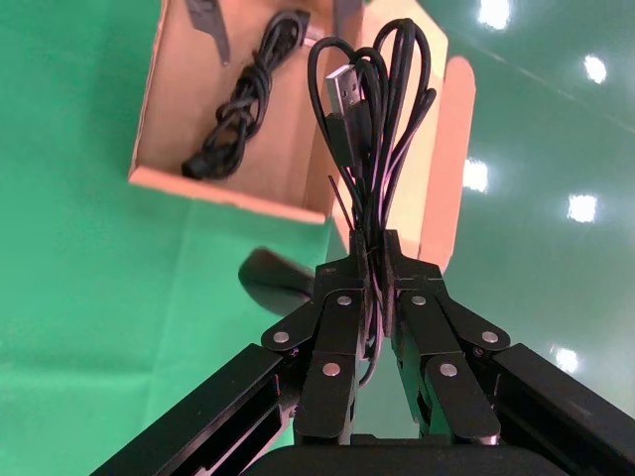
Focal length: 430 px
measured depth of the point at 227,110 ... 40.6 centimetres
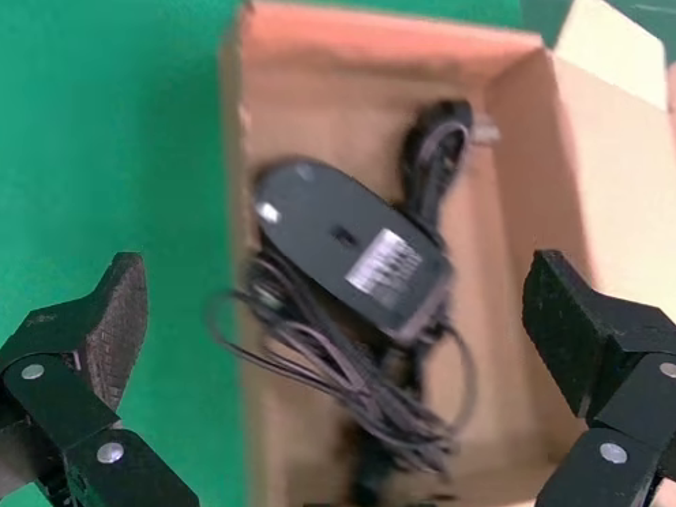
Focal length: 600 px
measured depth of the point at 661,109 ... 42.2 centimetres
